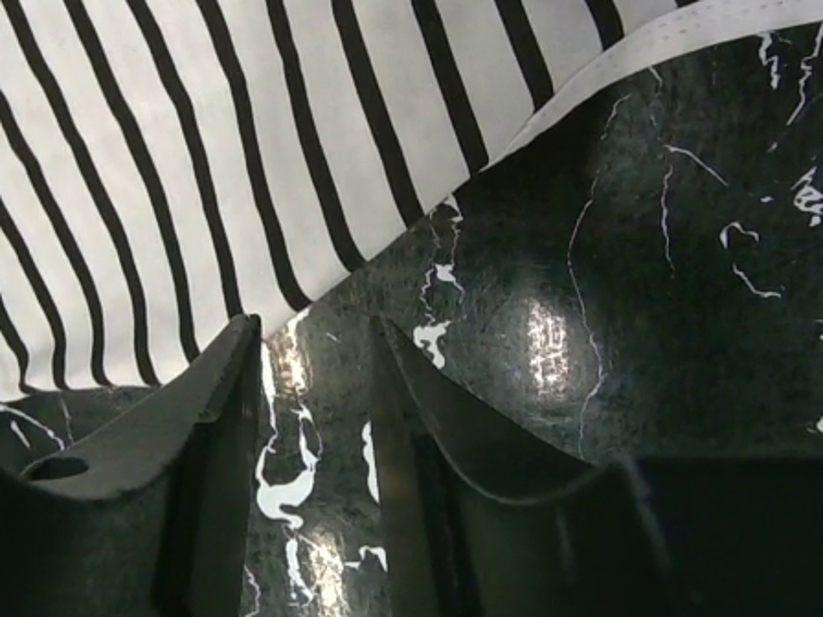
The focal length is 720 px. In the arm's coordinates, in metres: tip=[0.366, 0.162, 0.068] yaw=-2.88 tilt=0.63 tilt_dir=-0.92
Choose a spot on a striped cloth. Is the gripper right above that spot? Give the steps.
Striped cloth: at (98, 72)
Spot straight below the gripper: (368, 253)
Offset right in the picture ≈ -0.078 m
Offset up in the picture ≈ 0.049 m
Picture right, in the arm's axes = (cos(yaw), sin(yaw)) = (cos(-2.88), sin(-2.88)) = (-0.966, -0.259)
Picture up, in the arm's axes = (-sin(yaw), cos(yaw)) = (0.259, -0.966)
Move = offset right × picture right + offset up × picture up = -0.078 × (-0.966, -0.259) + 0.049 × (0.259, -0.966) = (0.088, -0.027) m
Goal = tip + move = (0.366, 0.162) + (0.088, -0.027) = (0.454, 0.135) m
Distance to move = √(0.088² + (-0.027)²) = 0.092 m
Lined up (within 0.02 m)? 0.092 ≥ 0.02, so no
